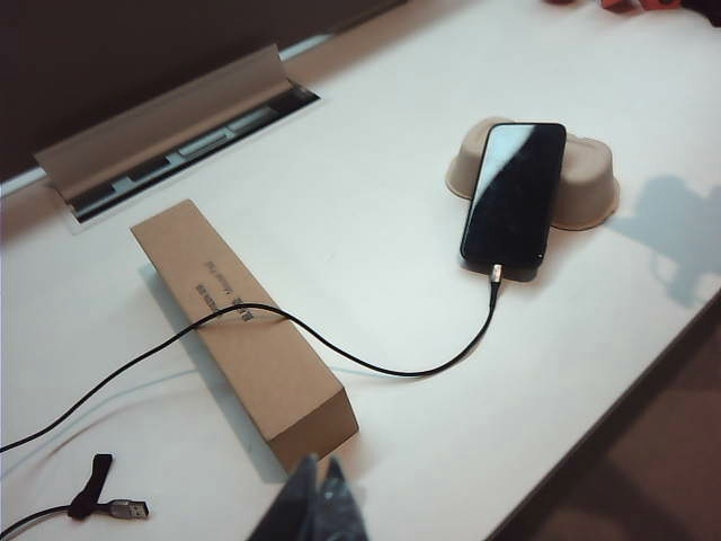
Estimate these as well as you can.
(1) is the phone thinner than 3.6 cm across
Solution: no
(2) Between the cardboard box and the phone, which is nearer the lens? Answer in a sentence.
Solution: The cardboard box is in front.
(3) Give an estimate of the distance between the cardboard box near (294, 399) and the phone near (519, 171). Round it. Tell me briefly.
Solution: Best guess: 33 cm.
